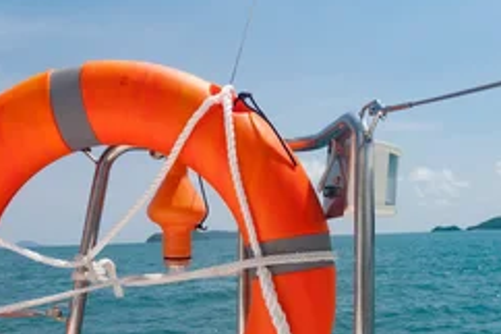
### I'd like the distance from the camera to the white reflective stripe on lifebuoy @ (71, 108). Answer in centimeters. A rough figure will do. Write numbers in words.
One hundred fourteen centimetres

### The spot at (303, 276): less than 60 centimetres from camera?
No

### What's the depth of the spot at (266, 179) in this frame, in centimeters? A rough figure will do. Write numbers in words.
One hundred ten centimetres

### What's the distance from my viewpoint to the spot at (25, 110), in centimeters? A rough figure will do. Write numbers in words.
One hundred fifteen centimetres

### What distance is the spot at (216, 135) from the camera at, in centimeters? A rough figure will do. Write numbers in words.
One hundred eleven centimetres

